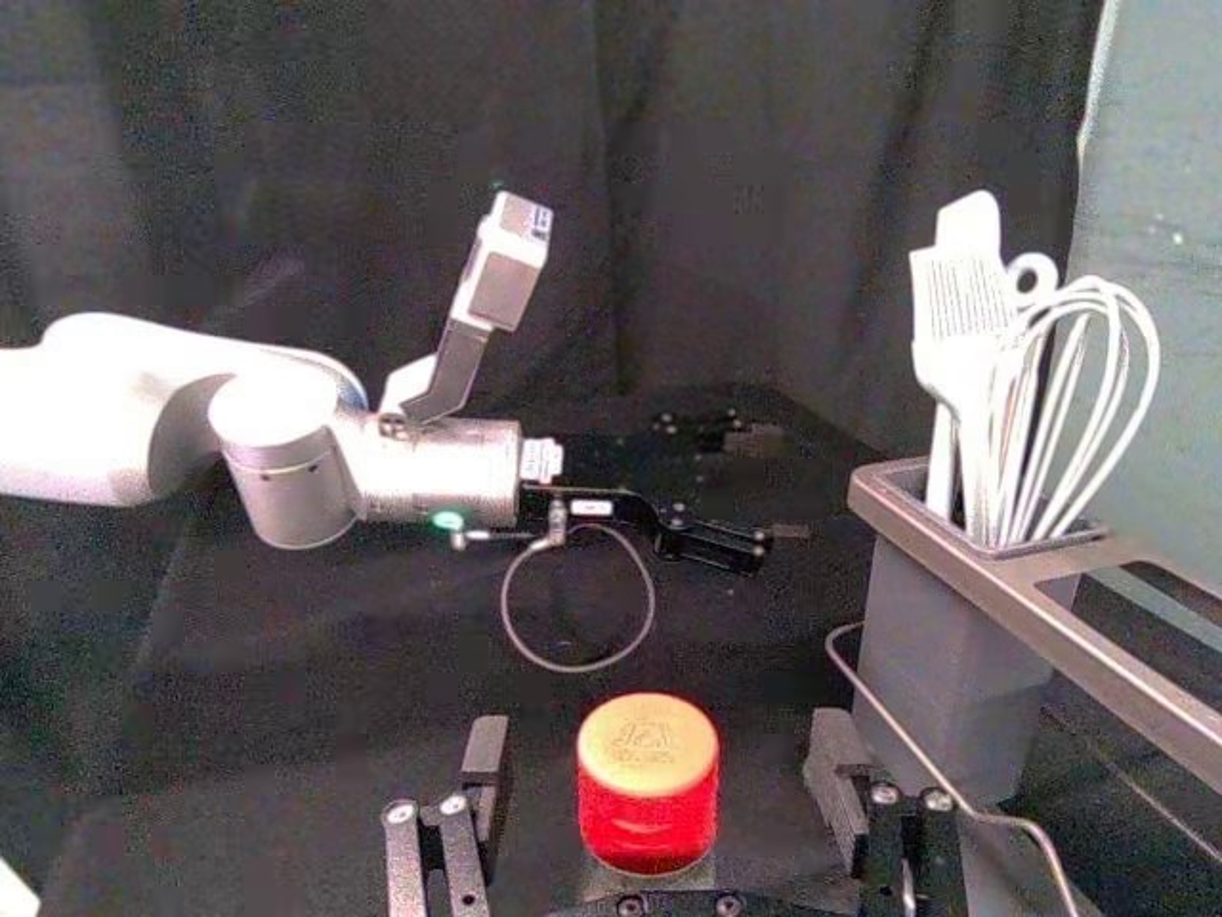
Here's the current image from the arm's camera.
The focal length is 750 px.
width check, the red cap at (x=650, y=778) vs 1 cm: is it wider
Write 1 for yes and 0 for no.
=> 1
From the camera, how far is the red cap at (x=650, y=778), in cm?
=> About 14.4 cm
